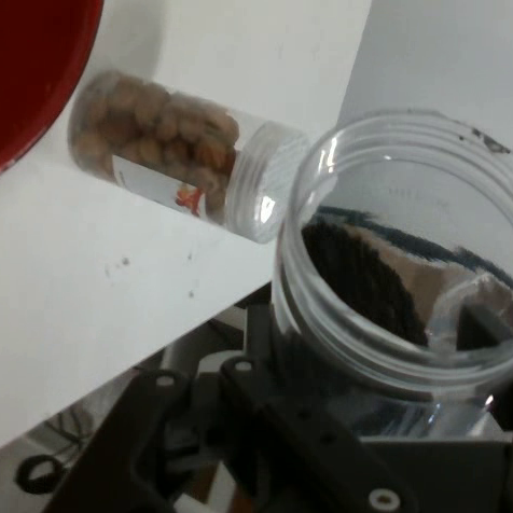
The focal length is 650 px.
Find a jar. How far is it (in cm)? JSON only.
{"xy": [217, 163], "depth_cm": 33.2}
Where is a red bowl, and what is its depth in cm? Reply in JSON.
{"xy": [3, 60], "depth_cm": 25.5}
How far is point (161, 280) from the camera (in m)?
0.526
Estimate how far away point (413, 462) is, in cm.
11.0
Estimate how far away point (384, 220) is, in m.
0.185
